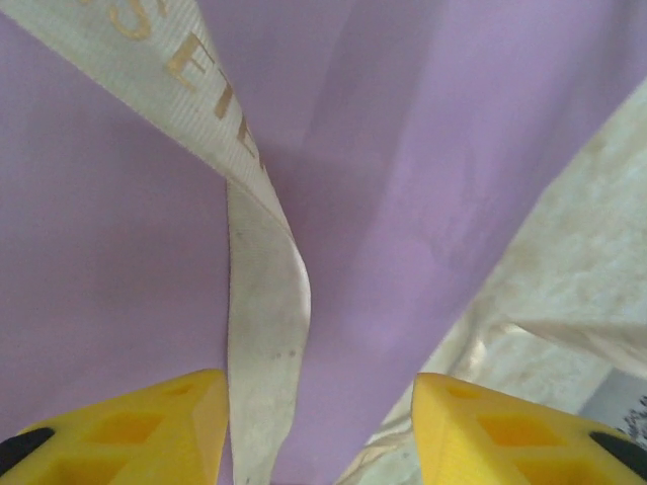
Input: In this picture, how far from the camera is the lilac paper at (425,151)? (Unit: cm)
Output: about 15.4 cm
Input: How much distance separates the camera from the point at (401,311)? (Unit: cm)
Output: about 20.1 cm
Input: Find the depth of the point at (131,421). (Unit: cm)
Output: about 7.1 cm
